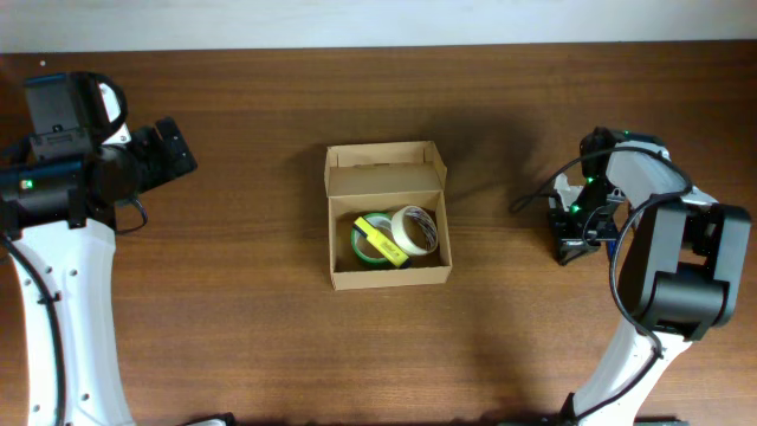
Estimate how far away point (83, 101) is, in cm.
49.4
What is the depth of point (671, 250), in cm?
52.5
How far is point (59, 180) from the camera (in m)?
0.43
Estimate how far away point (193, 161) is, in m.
0.63
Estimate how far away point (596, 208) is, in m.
0.80
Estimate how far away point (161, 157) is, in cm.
60.8
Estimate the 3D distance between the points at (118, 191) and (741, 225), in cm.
58.4
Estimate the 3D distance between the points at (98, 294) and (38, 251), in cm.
5.4
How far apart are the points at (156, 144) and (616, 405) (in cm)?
60.8
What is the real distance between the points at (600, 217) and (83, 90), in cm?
69.5
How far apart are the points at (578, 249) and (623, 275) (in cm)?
28.2
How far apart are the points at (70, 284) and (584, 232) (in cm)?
69.9
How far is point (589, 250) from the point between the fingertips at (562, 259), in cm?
8.3
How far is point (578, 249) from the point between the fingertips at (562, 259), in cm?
8.6
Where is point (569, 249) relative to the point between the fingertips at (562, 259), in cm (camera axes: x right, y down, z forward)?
-1.7, -2.4, -8.4
